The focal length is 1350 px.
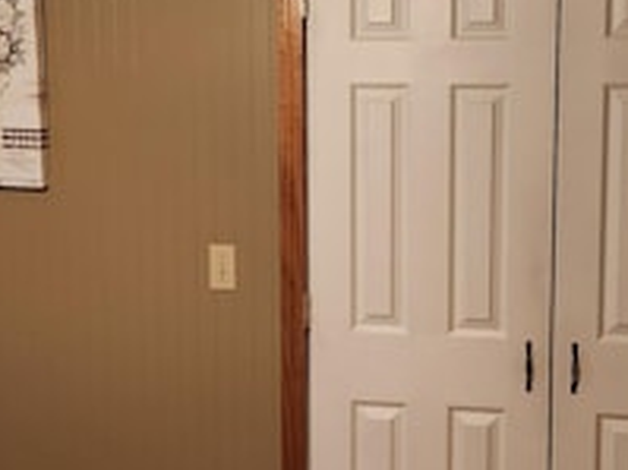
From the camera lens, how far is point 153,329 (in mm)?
3366

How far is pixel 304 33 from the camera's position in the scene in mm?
3161

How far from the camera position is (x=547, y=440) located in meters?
3.11

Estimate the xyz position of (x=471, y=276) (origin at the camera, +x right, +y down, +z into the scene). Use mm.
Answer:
(369, 96, 3132)

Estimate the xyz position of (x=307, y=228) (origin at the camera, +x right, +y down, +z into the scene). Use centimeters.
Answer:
(-1, -1, 321)

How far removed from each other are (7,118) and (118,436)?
83 cm

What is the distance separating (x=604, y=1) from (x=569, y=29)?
0.10 meters

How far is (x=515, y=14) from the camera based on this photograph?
9.94ft

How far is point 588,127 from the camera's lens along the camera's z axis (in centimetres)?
301

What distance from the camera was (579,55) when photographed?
9.84 ft

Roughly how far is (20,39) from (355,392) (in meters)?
1.16

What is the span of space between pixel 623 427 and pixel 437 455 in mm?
447

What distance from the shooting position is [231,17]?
3228mm

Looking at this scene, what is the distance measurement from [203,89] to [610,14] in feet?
3.18

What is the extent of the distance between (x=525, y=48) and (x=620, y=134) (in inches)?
11.2

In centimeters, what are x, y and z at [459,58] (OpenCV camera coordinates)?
(33, -40, 308)

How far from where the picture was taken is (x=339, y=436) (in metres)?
3.26

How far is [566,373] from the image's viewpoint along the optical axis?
3089mm
